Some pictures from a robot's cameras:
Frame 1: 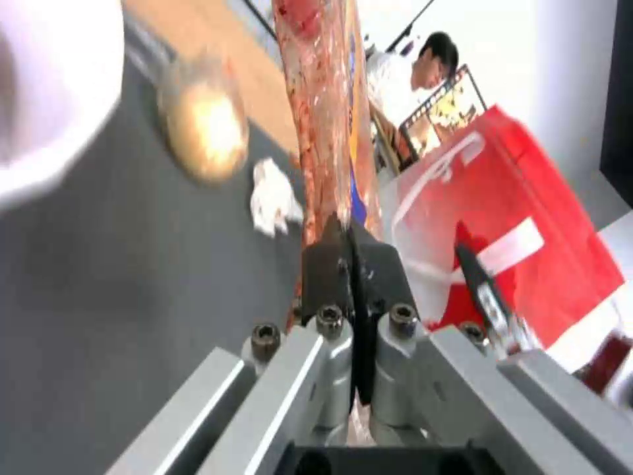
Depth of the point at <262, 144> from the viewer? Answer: About 496 millimeters.
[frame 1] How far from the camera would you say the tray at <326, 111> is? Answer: About 137 millimeters.
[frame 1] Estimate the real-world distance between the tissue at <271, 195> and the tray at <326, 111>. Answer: About 271 millimeters.
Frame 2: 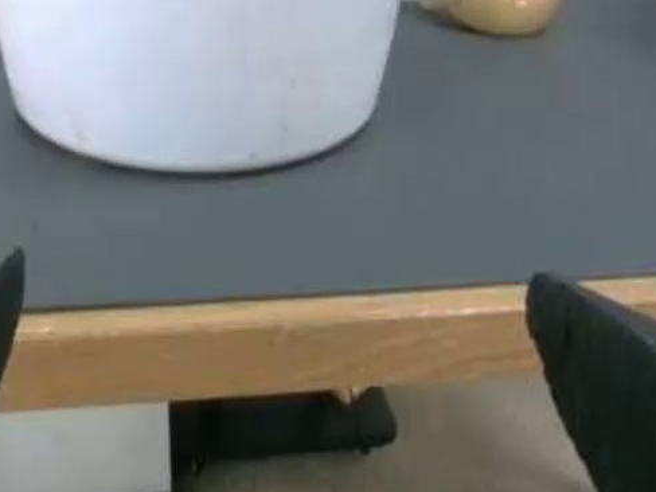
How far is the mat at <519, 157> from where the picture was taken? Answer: About 329 millimeters.
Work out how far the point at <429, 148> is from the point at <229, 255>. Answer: About 126 millimeters.
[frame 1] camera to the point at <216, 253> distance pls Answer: About 305 millimeters.
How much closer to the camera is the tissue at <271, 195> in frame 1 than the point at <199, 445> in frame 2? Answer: 786 millimeters.
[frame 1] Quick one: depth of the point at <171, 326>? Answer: About 234 millimeters.
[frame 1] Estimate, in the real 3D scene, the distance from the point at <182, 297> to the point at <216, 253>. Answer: About 59 millimeters.
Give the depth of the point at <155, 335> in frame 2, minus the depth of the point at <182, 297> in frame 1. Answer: -44 millimeters.
